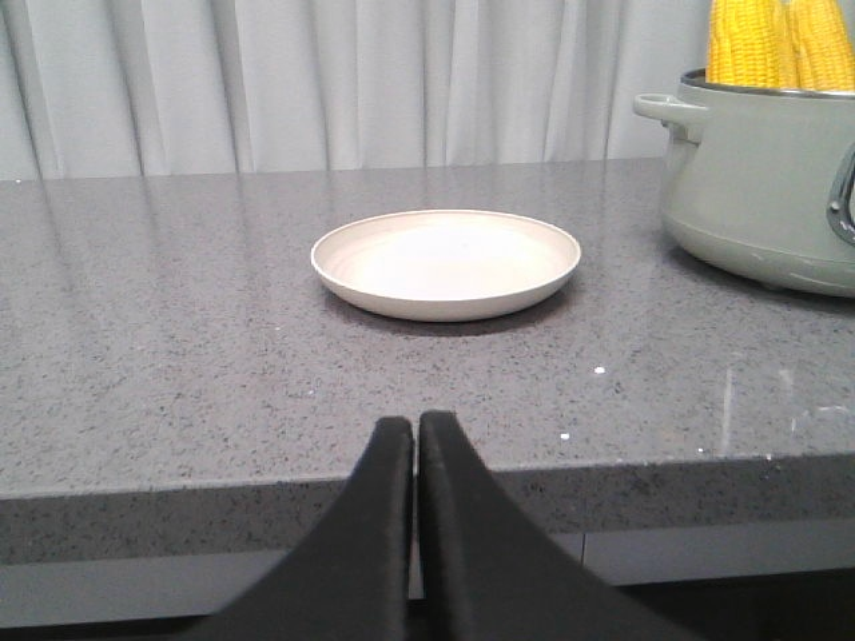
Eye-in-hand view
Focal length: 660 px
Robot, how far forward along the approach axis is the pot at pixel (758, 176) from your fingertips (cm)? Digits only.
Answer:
31.4
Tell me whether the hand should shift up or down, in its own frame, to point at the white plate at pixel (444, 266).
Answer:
down
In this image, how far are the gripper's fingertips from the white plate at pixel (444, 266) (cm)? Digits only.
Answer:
39.4
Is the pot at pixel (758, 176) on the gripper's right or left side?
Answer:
right
